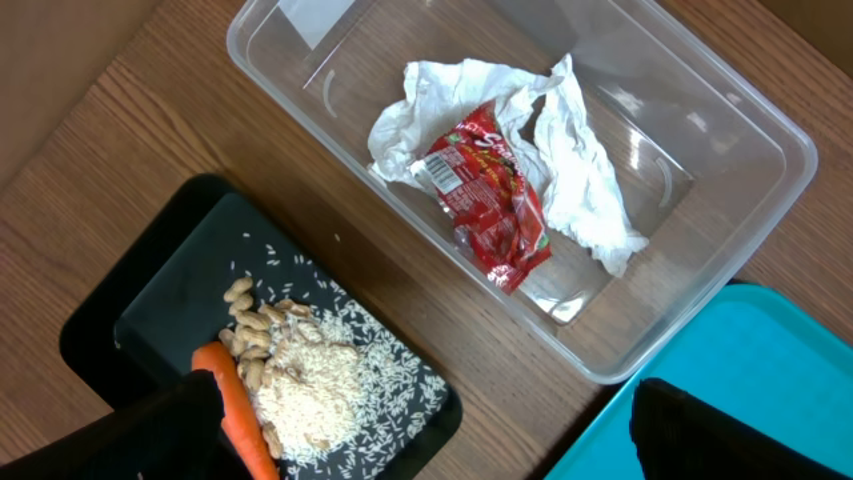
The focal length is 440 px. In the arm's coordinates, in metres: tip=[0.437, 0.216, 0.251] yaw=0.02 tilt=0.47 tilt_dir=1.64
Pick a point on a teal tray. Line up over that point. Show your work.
Teal tray: at (753, 359)
Where the gripper would land: (435, 288)
Gap right in the picture ≈ 0.247 m
Gap up in the picture ≈ -0.052 m
Picture right, in the arm's axes = (cos(yaw), sin(yaw)) = (cos(0.02), sin(0.02)) = (1.000, 0.020)
Picture up, in the arm's axes = (-sin(yaw), cos(yaw)) = (-0.020, 1.000)
Move = gap right × picture right + gap up × picture up = 0.247 × (1.000, 0.020) + (-0.052) × (-0.020, 1.000) = (0.248, -0.047) m
Goal = tip + move = (0.437, 0.216) + (0.248, -0.047) = (0.685, 0.169) m
Distance to move = √(0.248² + (-0.047)²) = 0.252 m
Already lined up (within 0.02 m)? 0.252 ≥ 0.02, so no
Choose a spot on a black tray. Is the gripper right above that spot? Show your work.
Black tray: at (140, 306)
Where the gripper would land: (435, 288)
Gap right in the picture ≈ -0.246 m
Gap up in the picture ≈ -0.018 m
Picture right, in the arm's axes = (cos(yaw), sin(yaw)) = (cos(0.02), sin(0.02)) = (1.000, 0.020)
Picture up, in the arm's axes = (-sin(yaw), cos(yaw)) = (-0.020, 1.000)
Move = gap right × picture right + gap up × picture up = -0.246 × (1.000, 0.020) + (-0.018) × (-0.020, 1.000) = (-0.246, -0.023) m
Goal = tip + move = (0.437, 0.216) + (-0.246, -0.023) = (0.191, 0.193) m
Distance to move = √((-0.246)² + (-0.023)²) = 0.247 m
Lined up (within 0.02 m)? 0.247 ≥ 0.02, so no
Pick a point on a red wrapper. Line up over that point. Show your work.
Red wrapper: at (469, 166)
Where the gripper would land: (435, 288)
Gap right in the picture ≈ 0.023 m
Gap up in the picture ≈ 0.090 m
Picture right, in the arm's axes = (cos(yaw), sin(yaw)) = (cos(0.02), sin(0.02)) = (1.000, 0.020)
Picture up, in the arm's axes = (-sin(yaw), cos(yaw)) = (-0.020, 1.000)
Move = gap right × picture right + gap up × picture up = 0.023 × (1.000, 0.020) + 0.090 × (-0.020, 1.000) = (0.021, 0.090) m
Goal = tip + move = (0.437, 0.216) + (0.021, 0.090) = (0.458, 0.306) m
Distance to move = √(0.021² + 0.090²) = 0.092 m
Already lined up (within 0.02 m)? 0.092 ≥ 0.02, so no
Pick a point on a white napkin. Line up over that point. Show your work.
White napkin: at (567, 167)
Where the gripper would land: (435, 288)
Gap right in the picture ≈ 0.095 m
Gap up in the picture ≈ 0.092 m
Picture right, in the arm's axes = (cos(yaw), sin(yaw)) = (cos(0.02), sin(0.02)) = (1.000, 0.020)
Picture up, in the arm's axes = (-sin(yaw), cos(yaw)) = (-0.020, 1.000)
Move = gap right × picture right + gap up × picture up = 0.095 × (1.000, 0.020) + 0.092 × (-0.020, 1.000) = (0.093, 0.094) m
Goal = tip + move = (0.437, 0.216) + (0.093, 0.094) = (0.530, 0.310) m
Distance to move = √(0.093² + 0.094²) = 0.132 m
Already lined up (within 0.02 m)? 0.132 ≥ 0.02, so no
